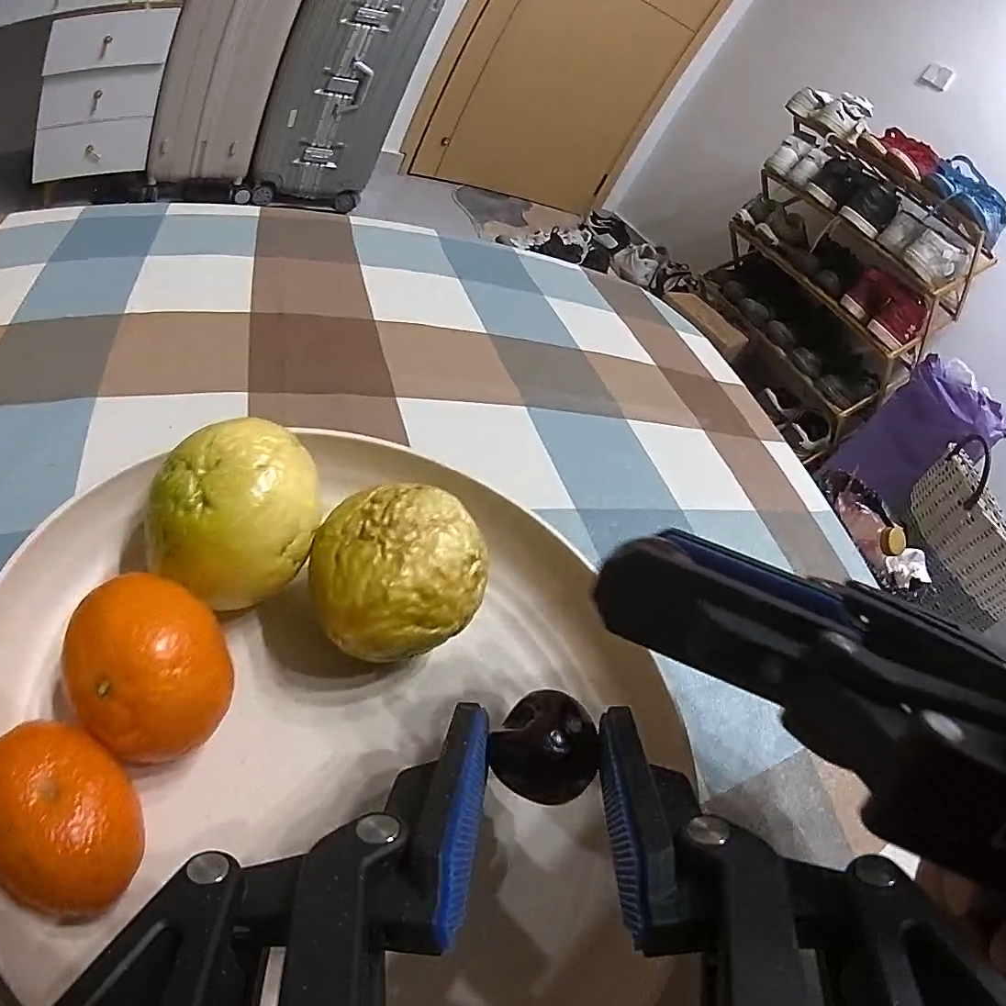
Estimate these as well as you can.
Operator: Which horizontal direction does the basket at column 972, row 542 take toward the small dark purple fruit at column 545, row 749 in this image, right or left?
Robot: left
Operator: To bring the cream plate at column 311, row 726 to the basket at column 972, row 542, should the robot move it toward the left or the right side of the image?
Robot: right
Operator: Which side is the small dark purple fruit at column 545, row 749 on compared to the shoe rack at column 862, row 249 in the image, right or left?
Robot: left
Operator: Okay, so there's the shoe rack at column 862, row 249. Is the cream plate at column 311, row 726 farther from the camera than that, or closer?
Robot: closer
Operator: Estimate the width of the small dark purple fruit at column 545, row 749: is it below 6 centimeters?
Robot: yep
